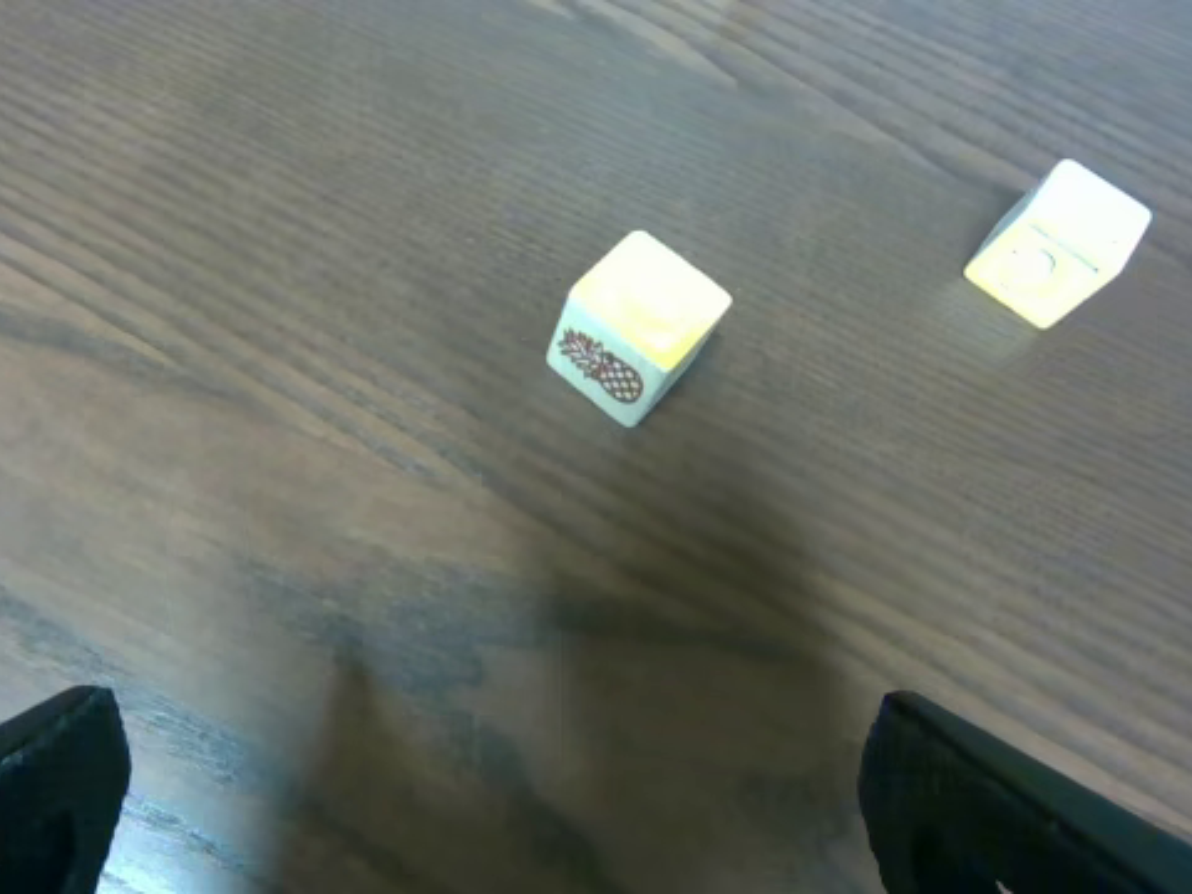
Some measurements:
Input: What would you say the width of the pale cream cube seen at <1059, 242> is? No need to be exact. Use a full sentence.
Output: A grasp on the pale cream cube seen at <1059, 242> requires a jaw opening of about 0.03 m.
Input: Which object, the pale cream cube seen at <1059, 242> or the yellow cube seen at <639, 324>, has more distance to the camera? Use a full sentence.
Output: Out of the pale cream cube seen at <1059, 242> and the yellow cube seen at <639, 324>, the one further from the camera is the pale cream cube.
